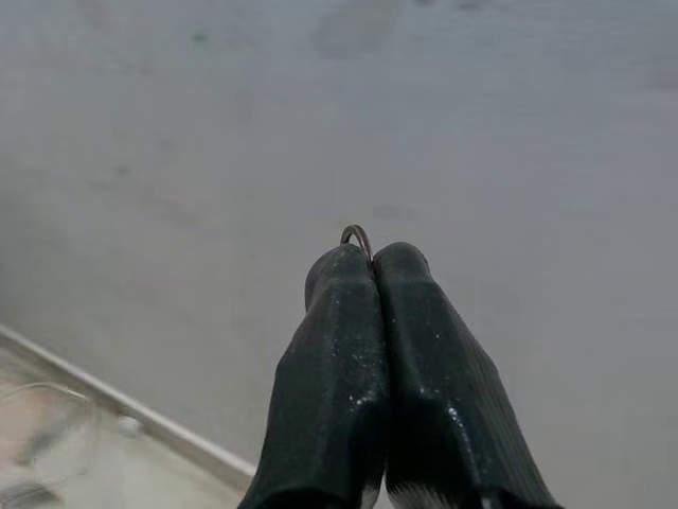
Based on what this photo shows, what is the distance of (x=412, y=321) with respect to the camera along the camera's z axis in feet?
0.21

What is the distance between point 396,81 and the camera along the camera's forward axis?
38.5cm

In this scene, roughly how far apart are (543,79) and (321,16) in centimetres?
20.2

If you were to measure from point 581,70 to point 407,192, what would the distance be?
6.84 inches

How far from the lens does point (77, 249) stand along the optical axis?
0.83 meters

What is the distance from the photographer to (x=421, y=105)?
385 mm

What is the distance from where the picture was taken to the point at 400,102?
39.2 centimetres

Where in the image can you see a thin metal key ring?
[358,234]

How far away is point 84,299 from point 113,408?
0.30 metres

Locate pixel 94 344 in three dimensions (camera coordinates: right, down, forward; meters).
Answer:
(-0.522, 0.203, 0.914)

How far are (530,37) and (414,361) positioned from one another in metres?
0.35

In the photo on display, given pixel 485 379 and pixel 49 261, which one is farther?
pixel 49 261

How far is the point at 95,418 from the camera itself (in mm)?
991

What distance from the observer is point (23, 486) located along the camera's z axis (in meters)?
0.86

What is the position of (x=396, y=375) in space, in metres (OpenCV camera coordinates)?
(0.008, 0.018, 0.061)

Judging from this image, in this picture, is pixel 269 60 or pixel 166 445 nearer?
pixel 269 60

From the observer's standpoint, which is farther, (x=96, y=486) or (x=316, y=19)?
(x=96, y=486)

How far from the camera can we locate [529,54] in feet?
1.08
